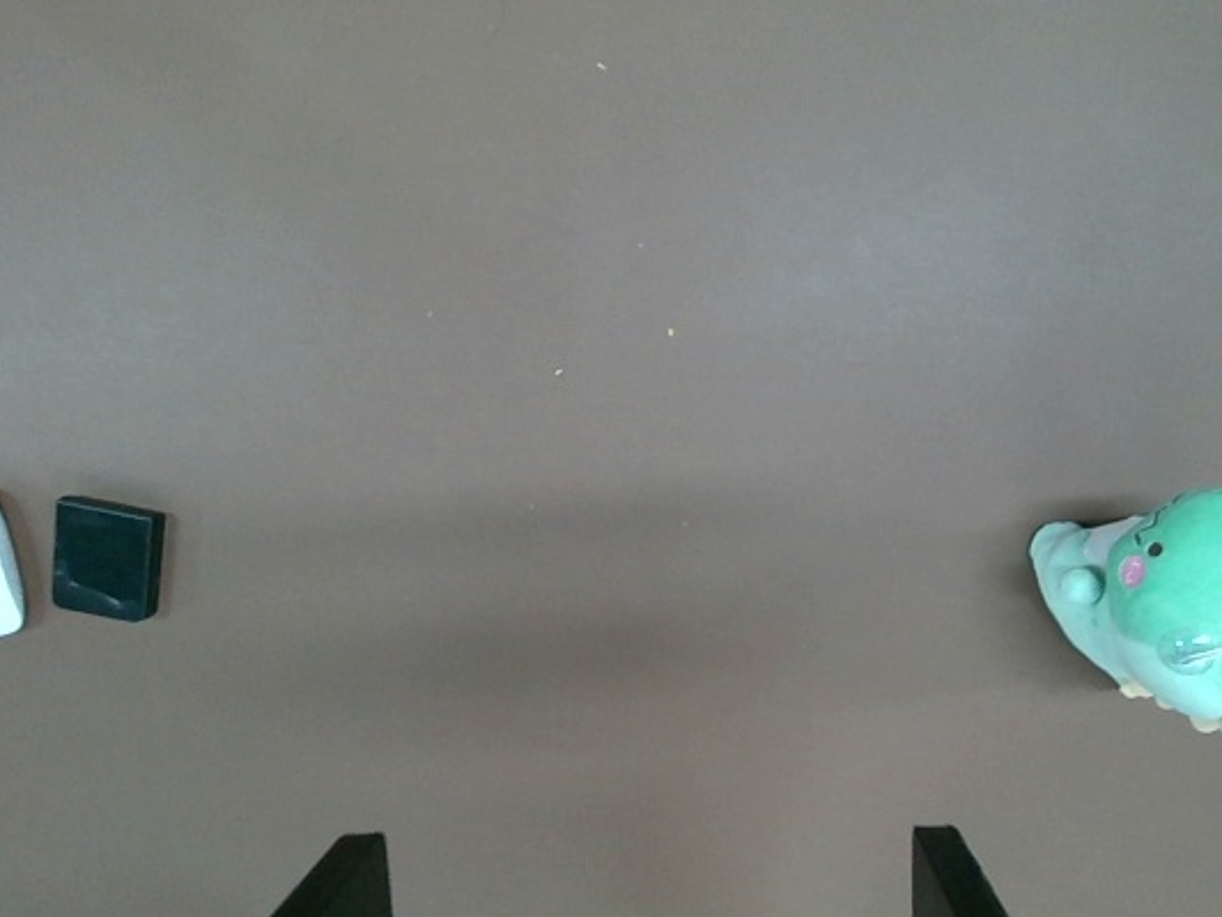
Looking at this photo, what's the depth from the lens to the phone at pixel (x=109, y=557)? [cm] I'd estimate 65.1 centimeters.
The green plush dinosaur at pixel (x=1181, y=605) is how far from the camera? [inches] 18.0 inches.
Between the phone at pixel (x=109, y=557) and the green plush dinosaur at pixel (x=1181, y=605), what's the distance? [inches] About 28.1 inches.
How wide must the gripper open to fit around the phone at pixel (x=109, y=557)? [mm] Around 80 millimeters, I'd say.
